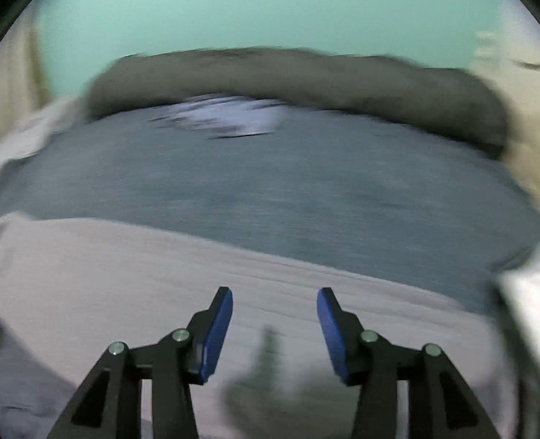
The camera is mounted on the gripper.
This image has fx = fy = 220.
**Which one is more in the foreground, point (236, 118) or point (362, 222)?
Options: point (236, 118) | point (362, 222)**
point (362, 222)

**Estimate depth: point (290, 393).
Options: 0.041 meters | 0.147 meters | 0.078 meters | 0.022 meters**
0.147 meters

**How far is point (350, 113) from me, looking through this camera?
Options: 0.594 meters | 1.217 meters | 2.496 meters**
0.594 meters

**What's the camera depth reading for point (190, 255)?
Options: 0.460 meters | 0.647 meters | 0.233 meters | 0.327 meters**
0.233 meters

**Range to point (126, 218)?
Options: 0.296 meters | 0.560 meters**
0.296 meters

**Camera distance of point (135, 112)?
Options: 1.313 meters | 0.653 meters**
0.653 meters

